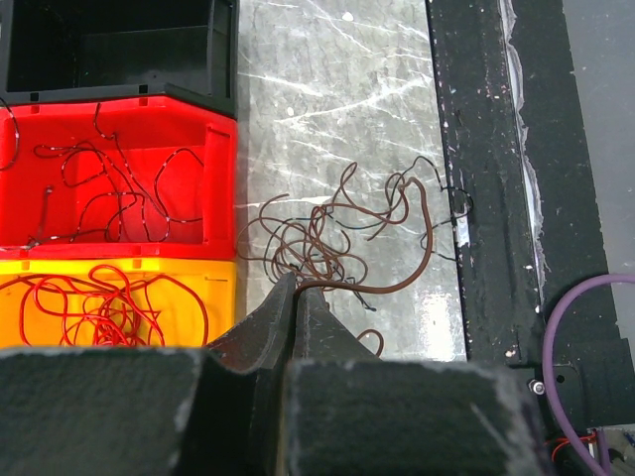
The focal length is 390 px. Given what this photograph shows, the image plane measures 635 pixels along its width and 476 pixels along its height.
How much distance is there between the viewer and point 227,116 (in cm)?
32.8

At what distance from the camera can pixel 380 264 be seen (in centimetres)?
33.9

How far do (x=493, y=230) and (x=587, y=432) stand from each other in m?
0.17

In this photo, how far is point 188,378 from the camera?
34mm

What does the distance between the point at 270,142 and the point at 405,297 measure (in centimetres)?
18.5

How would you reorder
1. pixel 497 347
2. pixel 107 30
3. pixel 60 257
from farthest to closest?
pixel 107 30 > pixel 497 347 > pixel 60 257

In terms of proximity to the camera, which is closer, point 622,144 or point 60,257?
point 60,257

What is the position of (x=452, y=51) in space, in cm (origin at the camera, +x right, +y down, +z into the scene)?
(12.5, -17.3, 35.1)

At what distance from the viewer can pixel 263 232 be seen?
0.35 m

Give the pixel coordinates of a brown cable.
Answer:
(425, 248)

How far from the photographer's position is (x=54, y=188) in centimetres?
34.2

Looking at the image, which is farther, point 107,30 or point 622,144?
point 107,30

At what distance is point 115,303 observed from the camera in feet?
1.14

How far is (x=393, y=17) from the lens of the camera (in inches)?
14.23

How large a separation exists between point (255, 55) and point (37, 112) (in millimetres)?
191

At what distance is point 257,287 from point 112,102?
0.19 m

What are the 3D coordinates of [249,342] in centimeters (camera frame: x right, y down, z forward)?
(-1.5, 2.2, 8.5)

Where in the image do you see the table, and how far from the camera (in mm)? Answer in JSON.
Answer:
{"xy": [327, 99], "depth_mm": 359}

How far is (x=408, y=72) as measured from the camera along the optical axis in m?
0.35
